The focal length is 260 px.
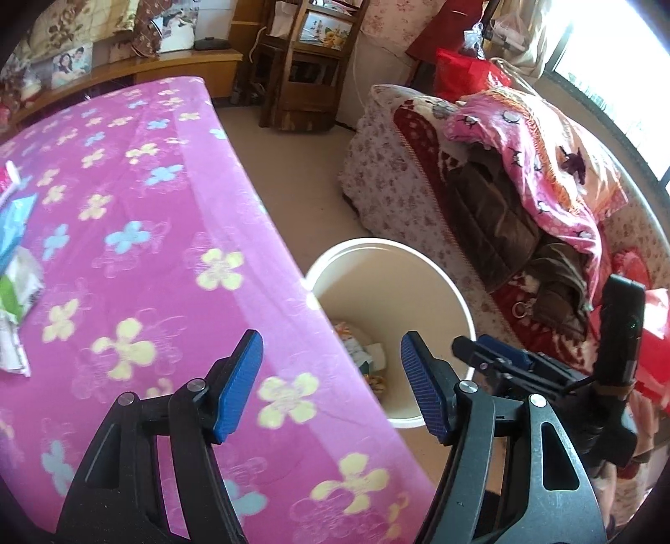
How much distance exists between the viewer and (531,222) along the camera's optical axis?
454 millimetres

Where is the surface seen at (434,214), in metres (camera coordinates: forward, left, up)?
(0.619, -0.265, 0.155)

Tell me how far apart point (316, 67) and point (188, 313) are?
1555 mm

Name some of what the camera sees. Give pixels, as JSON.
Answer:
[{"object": "white scrap", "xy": [13, 352]}, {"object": "green-and-white wrapper", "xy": [19, 293]}, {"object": "blue packet", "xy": [17, 226]}]

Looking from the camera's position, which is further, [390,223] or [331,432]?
[390,223]

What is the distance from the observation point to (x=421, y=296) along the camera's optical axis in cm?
42.3

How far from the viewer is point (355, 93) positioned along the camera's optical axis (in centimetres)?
123.7

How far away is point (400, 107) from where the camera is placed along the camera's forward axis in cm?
57.8

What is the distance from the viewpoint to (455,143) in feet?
1.68

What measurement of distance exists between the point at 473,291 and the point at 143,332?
641 mm

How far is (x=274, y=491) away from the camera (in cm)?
10.9

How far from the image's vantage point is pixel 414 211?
0.69m

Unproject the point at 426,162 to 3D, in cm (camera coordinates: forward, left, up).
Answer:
(58.1, -23.9, 28.3)

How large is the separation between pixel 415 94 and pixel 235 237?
706 mm

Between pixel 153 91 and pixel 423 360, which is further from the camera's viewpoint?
pixel 153 91

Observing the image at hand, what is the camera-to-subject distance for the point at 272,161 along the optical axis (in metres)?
1.04

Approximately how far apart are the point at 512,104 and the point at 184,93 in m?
0.74

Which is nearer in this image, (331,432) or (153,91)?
(331,432)
